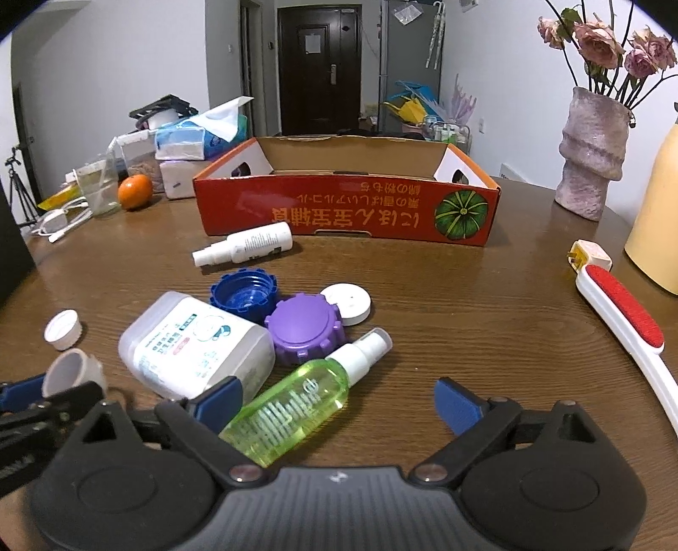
Tell me the distance from the camera to pixel column 265, row 50. [inches] Number only.
118.6
how far away is the open red cardboard box at column 348, row 208 from the camera in this shot
[inches] Number only.
12.3
From where this photo was taken, how far away is the white lid at column 348, row 303 (inches)? Number only.
9.5
Which has the larger depth value, the blue cap at column 244, row 297 or the white jar at column 195, row 348?
blue cap
Straight-line distance, the roll at column 72, row 371 to the blue cap at column 244, row 297 (inches)? Number only.
5.9
Is the white spray bottle at column 246, row 246 out past 5 in from the camera?
yep
How far into the scene is pixel column 111, row 131, counting from the camera (inches)? Number only.
83.7
From where this photo was taken, how far away is pixel column 470, row 299 (inches)? Number only.
10.3
